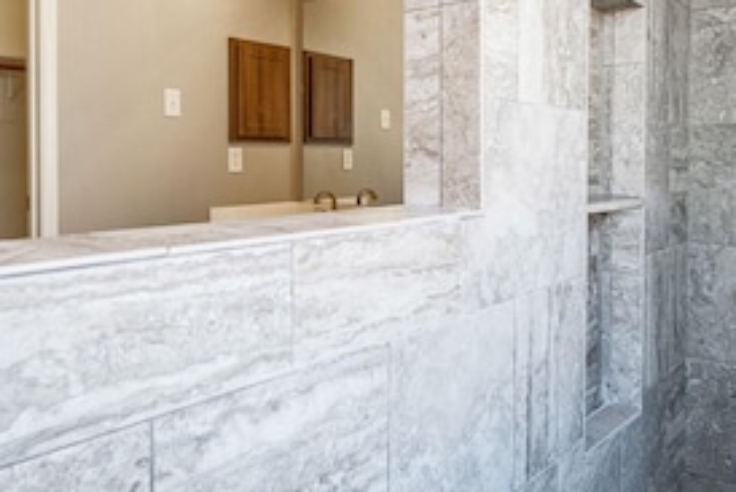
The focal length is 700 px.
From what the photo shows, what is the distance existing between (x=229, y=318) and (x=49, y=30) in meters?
2.22

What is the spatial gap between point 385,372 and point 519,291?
1.14 feet

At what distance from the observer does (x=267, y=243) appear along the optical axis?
2.62 ft

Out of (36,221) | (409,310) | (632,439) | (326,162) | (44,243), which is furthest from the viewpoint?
(326,162)

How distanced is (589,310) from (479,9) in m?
0.88

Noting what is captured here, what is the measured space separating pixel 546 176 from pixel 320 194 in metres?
2.15

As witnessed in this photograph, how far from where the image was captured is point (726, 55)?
5.72 ft

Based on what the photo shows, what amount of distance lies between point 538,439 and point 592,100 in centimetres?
81

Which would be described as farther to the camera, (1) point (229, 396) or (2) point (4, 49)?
(2) point (4, 49)

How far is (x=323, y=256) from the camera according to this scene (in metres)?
0.87

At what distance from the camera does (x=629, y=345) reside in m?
1.62

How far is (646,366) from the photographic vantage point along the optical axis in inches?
64.6

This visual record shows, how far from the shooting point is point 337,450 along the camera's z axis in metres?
0.93

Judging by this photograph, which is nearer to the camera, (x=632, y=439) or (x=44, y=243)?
(x=44, y=243)

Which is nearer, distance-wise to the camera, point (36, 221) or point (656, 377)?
point (656, 377)

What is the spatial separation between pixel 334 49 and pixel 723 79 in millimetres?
1960

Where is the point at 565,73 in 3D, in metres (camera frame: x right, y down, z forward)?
(0.38, -0.33, 1.27)

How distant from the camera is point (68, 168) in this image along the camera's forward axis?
2718mm

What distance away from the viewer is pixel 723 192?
70.5 inches

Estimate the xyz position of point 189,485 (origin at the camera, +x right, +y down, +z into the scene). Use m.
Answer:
(-0.17, 0.24, 0.77)

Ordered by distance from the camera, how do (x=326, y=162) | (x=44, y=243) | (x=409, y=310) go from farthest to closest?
(x=326, y=162) → (x=409, y=310) → (x=44, y=243)

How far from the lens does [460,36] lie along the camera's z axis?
108 centimetres

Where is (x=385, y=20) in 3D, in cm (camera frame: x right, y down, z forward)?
(9, -103, 305)
